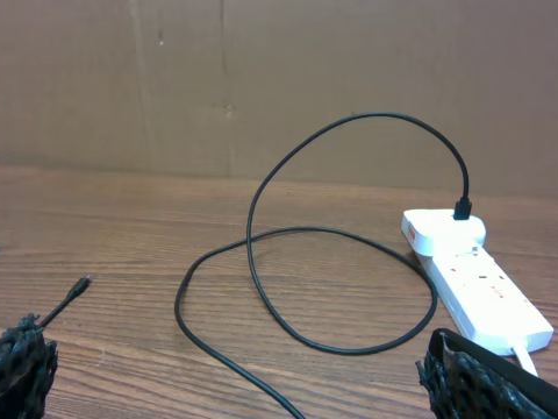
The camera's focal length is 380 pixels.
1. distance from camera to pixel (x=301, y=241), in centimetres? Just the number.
46.8
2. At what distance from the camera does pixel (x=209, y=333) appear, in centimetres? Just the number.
33.0
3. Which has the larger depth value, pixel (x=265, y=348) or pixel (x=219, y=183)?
pixel (x=219, y=183)
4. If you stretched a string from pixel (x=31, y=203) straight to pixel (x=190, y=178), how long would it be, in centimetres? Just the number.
25.0
